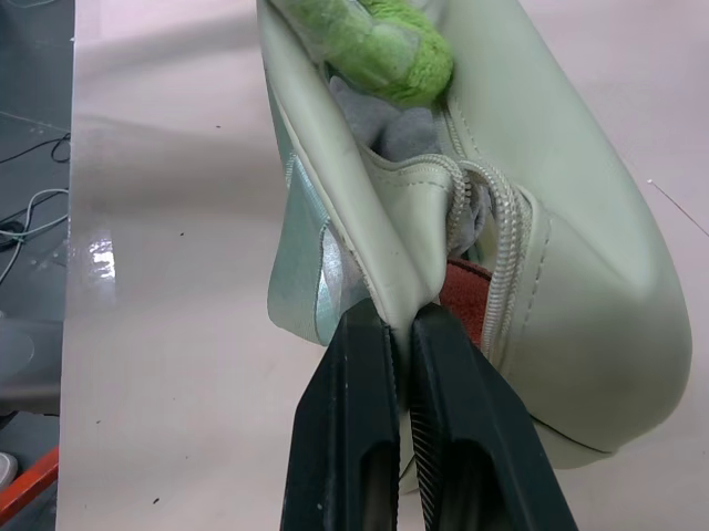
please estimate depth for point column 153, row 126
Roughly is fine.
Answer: Estimated at 35 centimetres.
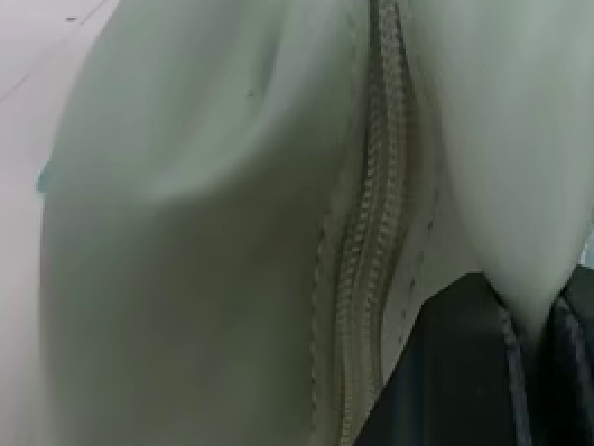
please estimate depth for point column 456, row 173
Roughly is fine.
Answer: Estimated at 9 centimetres.
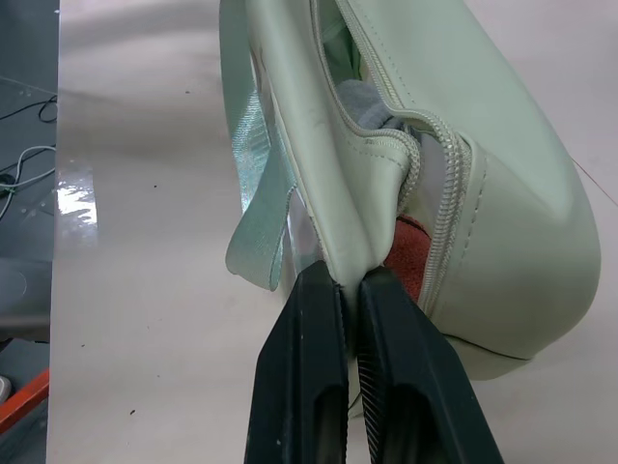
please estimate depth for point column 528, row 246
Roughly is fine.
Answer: Estimated at 9 centimetres.
